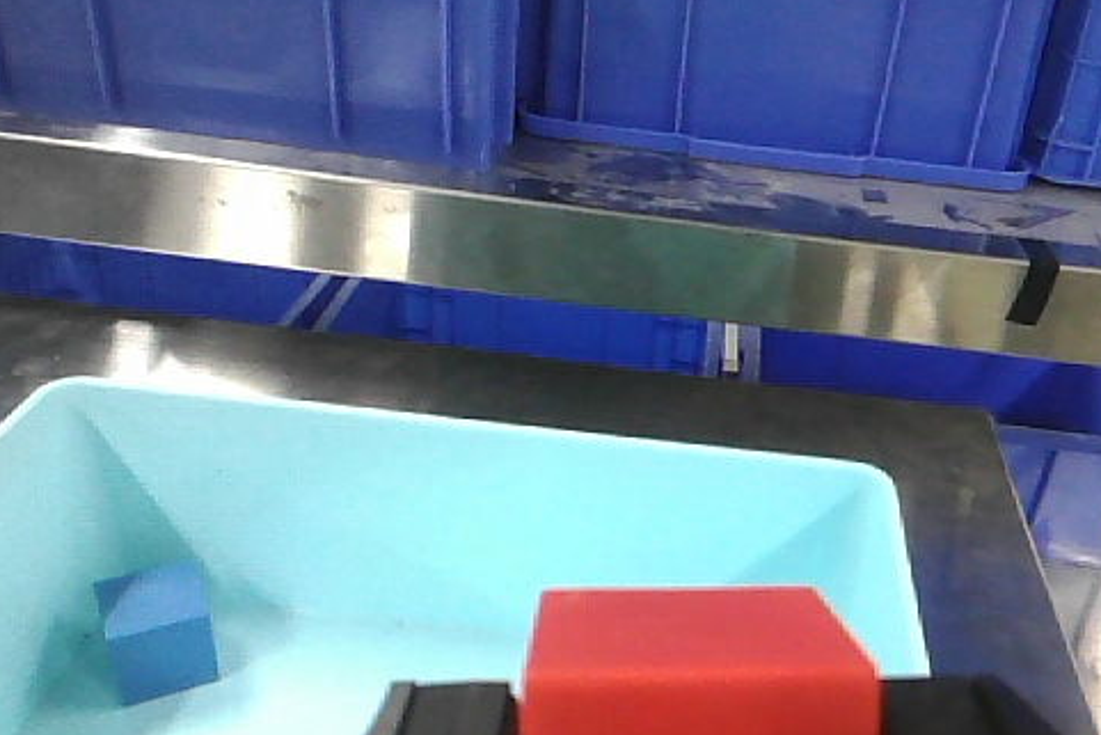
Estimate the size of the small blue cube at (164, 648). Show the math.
Physical size: about 4.6 cm
Edge pixels: (145, 571), (175, 691)
Size in pixels = sqrt((175 - 145)^2 + (691 - 571)^2) = 124 px
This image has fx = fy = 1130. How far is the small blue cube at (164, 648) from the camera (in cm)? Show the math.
Distance = focal length * physical size / size in pixels = 1130 * 4.6 / 124 = 41.9 cm
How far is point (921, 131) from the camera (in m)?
0.758
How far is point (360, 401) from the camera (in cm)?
61.1
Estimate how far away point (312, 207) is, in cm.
61.6
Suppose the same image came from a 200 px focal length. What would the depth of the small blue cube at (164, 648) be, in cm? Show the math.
Distance = focal length * physical size / size in pixels = 200 * 4.6 / 124 = 7.4 cm
